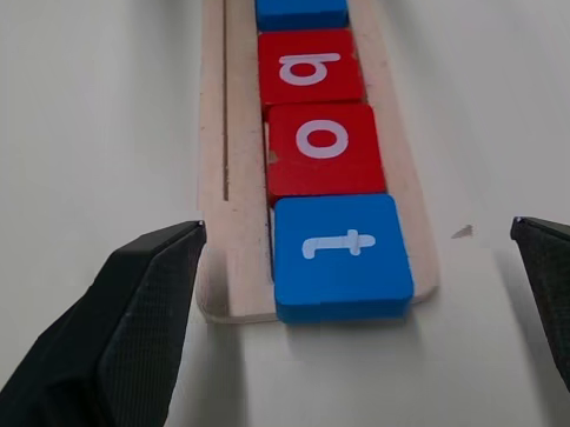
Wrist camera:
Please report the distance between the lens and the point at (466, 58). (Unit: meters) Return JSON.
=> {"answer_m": 0.155}
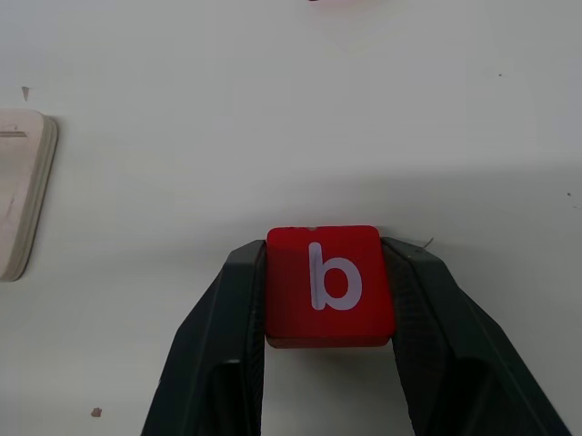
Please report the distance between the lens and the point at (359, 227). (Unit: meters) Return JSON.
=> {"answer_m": 0.098}
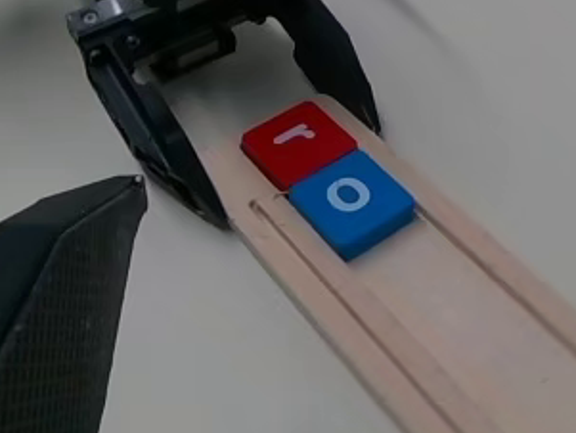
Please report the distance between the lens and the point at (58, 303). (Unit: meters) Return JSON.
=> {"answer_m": 0.075}
